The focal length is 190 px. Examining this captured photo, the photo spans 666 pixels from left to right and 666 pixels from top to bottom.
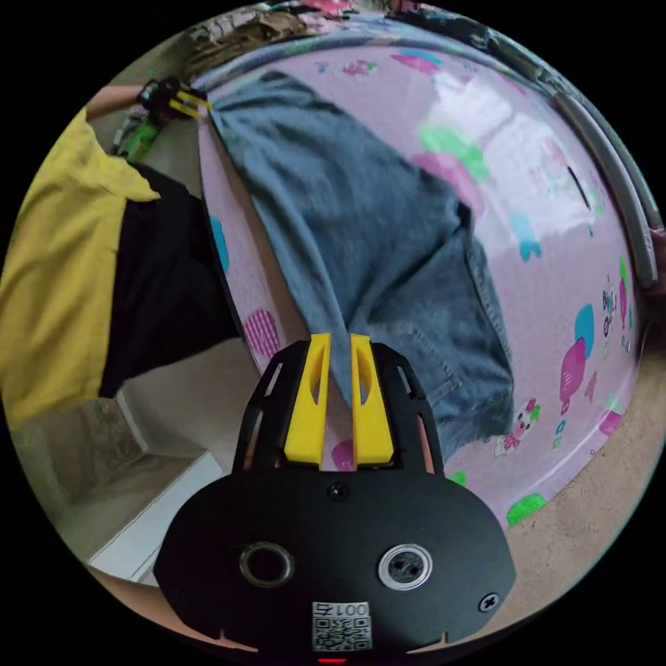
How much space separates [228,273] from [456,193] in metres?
0.418

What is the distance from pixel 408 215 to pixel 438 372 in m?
0.249

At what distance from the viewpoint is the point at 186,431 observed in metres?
1.438

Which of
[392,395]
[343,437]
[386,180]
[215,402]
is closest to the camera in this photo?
[392,395]

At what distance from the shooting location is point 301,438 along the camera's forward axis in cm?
6.4

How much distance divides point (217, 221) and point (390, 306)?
1.167 feet

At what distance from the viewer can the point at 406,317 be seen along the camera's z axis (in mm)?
287

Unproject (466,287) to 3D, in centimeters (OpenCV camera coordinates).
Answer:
(21.3, -8.6, 26.6)

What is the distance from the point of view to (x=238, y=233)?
0.296m

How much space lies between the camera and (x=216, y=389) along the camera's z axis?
4.298ft

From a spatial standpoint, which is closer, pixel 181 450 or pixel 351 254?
pixel 351 254

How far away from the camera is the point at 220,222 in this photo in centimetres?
29.3

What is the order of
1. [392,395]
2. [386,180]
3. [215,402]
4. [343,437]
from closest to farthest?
1. [392,395]
2. [386,180]
3. [343,437]
4. [215,402]

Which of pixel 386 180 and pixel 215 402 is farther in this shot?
pixel 215 402

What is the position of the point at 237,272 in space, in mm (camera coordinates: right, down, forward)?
(-173, -121, 310)

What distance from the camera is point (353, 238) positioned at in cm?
27.1

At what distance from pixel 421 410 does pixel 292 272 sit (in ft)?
0.837

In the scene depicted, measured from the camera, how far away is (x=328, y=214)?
0.264 metres

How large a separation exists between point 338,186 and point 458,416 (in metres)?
0.442

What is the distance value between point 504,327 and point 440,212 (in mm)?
222

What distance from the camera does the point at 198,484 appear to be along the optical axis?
1078 millimetres

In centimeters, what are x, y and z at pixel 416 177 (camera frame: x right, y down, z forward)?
(13.0, -25.8, 22.7)

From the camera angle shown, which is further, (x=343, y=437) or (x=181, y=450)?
(x=181, y=450)
